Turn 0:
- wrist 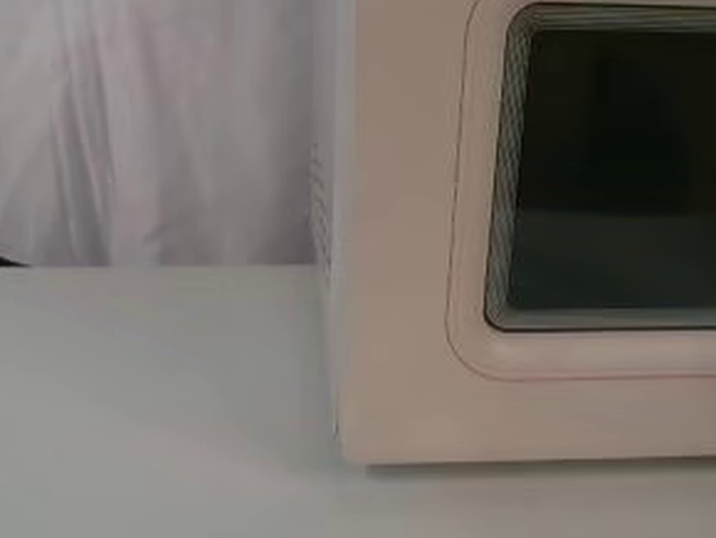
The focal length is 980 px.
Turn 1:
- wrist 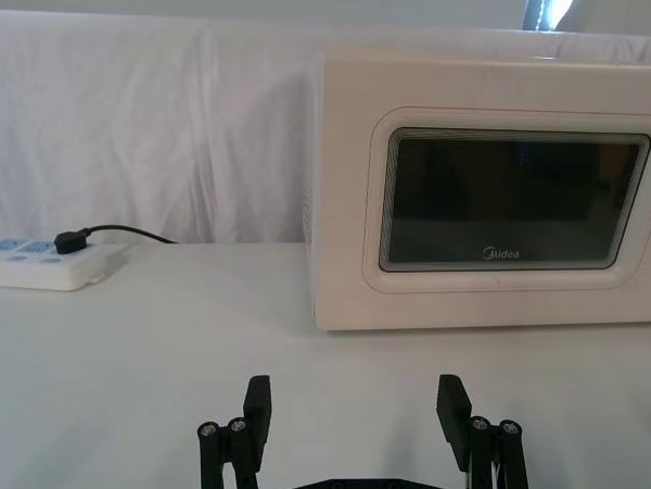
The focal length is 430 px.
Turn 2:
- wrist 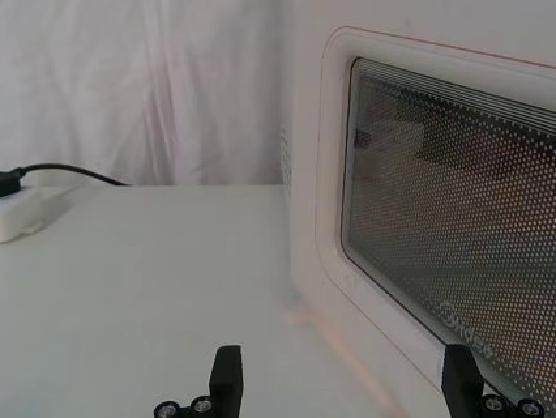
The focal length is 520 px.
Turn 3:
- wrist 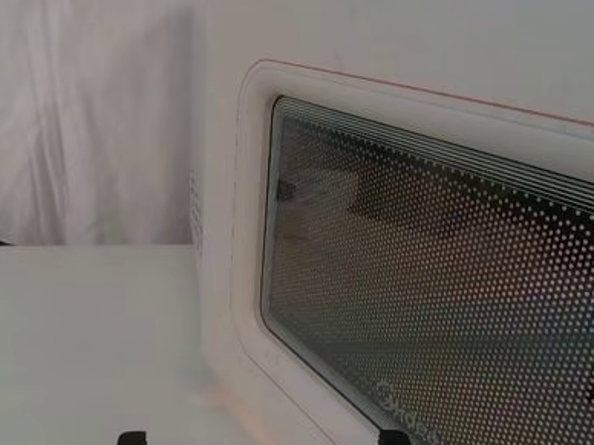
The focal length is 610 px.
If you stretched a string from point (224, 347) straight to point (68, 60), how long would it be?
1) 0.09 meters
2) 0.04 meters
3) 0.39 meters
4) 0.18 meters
3)
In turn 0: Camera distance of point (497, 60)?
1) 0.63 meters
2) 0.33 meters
2)
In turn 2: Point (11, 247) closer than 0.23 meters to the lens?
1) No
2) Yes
1)
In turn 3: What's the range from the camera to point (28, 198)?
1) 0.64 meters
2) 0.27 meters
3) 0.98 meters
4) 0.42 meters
1)
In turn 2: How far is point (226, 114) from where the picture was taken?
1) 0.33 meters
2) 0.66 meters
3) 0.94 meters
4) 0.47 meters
2)
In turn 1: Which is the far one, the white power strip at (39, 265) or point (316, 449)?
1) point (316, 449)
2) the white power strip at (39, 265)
2)
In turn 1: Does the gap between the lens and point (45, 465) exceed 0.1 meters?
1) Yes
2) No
1)
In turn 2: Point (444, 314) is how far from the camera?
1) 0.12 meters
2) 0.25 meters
2)
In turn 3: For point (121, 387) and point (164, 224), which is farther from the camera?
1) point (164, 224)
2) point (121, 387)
1)
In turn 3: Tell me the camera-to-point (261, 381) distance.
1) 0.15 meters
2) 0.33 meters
2)
